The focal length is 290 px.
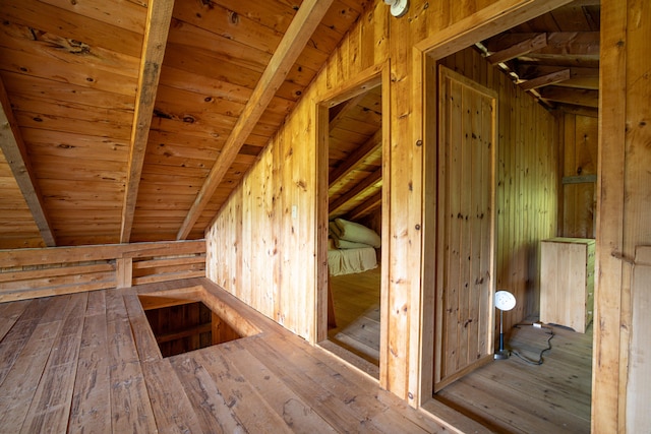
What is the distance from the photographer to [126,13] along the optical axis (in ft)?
4.95

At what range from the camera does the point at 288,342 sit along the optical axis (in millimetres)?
2326

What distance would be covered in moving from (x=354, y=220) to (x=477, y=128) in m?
4.50

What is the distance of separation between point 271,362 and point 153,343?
1.02 m

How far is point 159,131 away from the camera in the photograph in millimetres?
2305

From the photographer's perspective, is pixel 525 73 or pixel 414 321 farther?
pixel 525 73

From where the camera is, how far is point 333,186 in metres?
4.50

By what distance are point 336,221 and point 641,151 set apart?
15.7 feet

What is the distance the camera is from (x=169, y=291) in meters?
3.85

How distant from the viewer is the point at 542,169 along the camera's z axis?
9.84ft

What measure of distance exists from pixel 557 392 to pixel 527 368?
281mm

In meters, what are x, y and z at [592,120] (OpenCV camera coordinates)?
(2.92, -1.06, 3.14)

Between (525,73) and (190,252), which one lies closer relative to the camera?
(525,73)

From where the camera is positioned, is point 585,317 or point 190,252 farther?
point 190,252

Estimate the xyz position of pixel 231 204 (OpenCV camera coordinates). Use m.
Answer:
(-1.22, -0.16, 3.70)

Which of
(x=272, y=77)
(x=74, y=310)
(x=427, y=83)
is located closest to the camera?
(x=427, y=83)

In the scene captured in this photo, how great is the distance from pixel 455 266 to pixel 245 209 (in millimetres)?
2355

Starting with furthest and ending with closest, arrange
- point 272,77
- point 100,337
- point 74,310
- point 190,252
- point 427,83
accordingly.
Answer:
point 190,252 → point 74,310 → point 100,337 → point 272,77 → point 427,83

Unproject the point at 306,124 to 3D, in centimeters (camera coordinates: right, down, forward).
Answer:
(-15, -75, 232)

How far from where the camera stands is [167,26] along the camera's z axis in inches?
57.0

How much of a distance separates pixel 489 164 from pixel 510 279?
1.18 m

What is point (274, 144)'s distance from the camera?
109 inches

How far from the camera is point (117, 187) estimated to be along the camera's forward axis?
2.87 m
